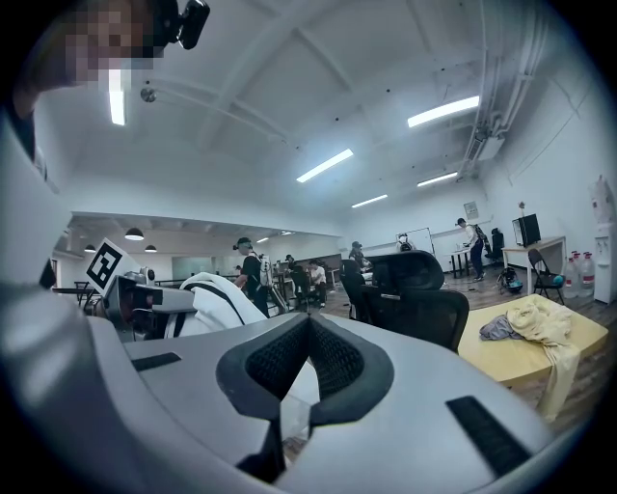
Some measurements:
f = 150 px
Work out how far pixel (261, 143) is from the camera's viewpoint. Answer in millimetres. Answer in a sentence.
From the lens, pixel (261, 143) is about 2888 mm away.
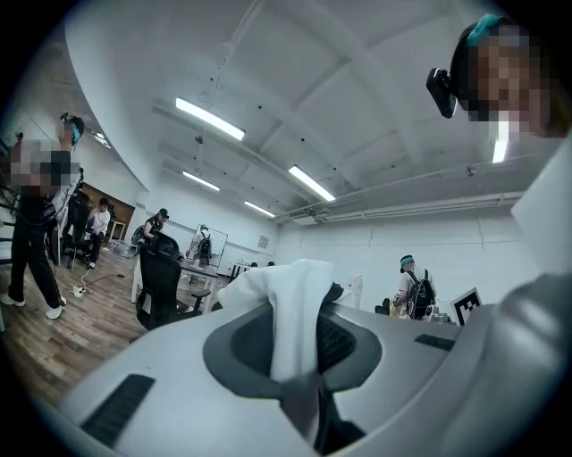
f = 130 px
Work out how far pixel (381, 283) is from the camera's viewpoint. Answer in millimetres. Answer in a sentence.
From the lens, pixel (381, 283) is about 2743 mm away.
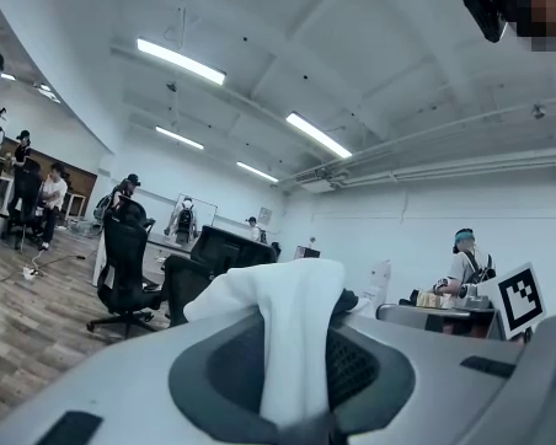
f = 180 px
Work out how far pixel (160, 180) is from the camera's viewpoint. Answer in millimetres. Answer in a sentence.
From the lens, pixel (160, 180) is about 5085 mm away.
